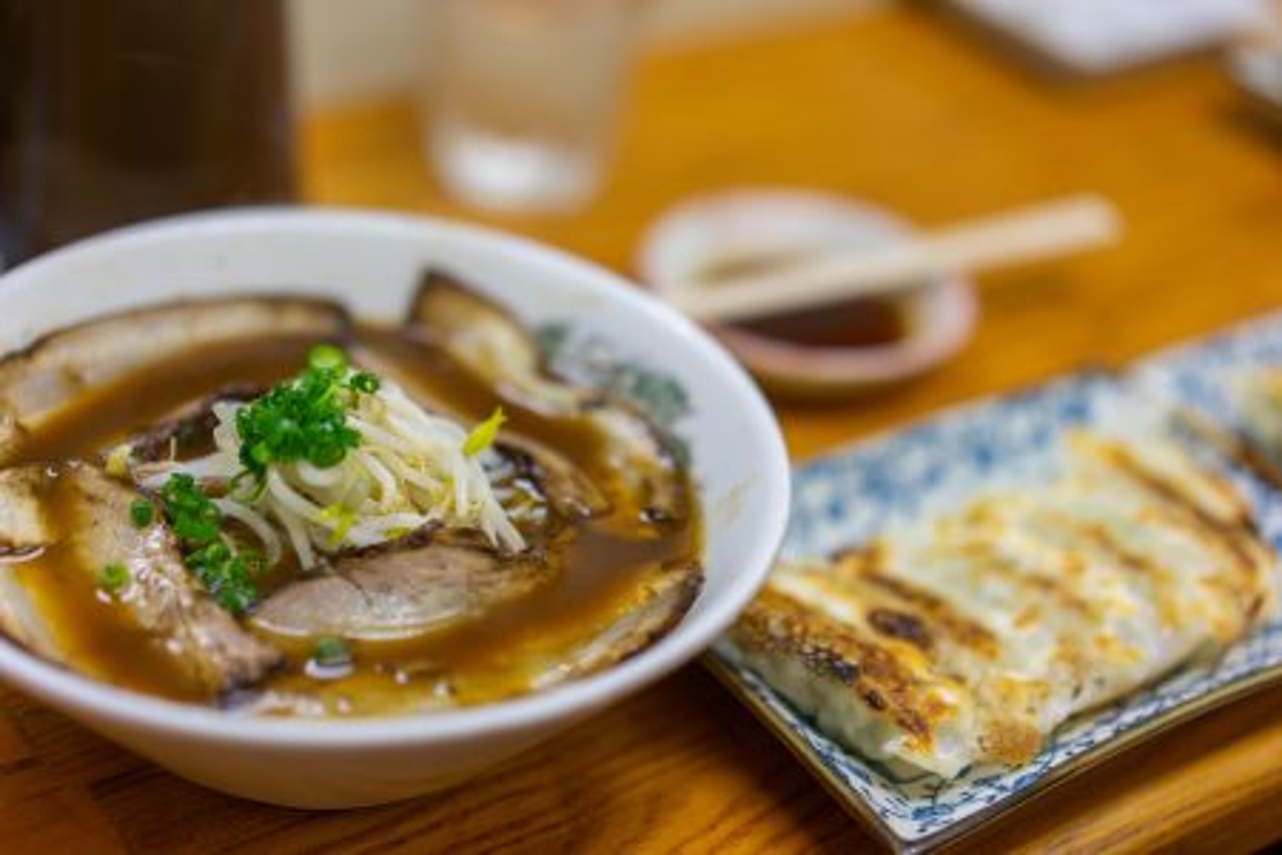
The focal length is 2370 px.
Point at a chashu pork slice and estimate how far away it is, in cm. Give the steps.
Location: (403, 588)
Endpoints: (252, 619), (551, 565)
Apparent span = √((551 − 252)² + (619 − 565)²) = 304 px
Physical span ≈ 6.3 cm
Distance from the camera = focal length × physical span ÷ apparent span = 2370 × 6.3 ÷ 304 = 49.1 cm
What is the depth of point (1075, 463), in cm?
64.8
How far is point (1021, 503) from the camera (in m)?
0.625
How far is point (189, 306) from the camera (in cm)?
56.6
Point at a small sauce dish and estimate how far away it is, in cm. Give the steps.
Location: (810, 332)
Endpoints: (656, 223), (952, 354)
Apparent span = √((952 − 656)² + (354 − 223)²) = 324 px
Physical span ≈ 10.0 cm
Distance from the camera = focal length × physical span ÷ apparent span = 2370 × 10.0 ÷ 324 = 73.1 cm
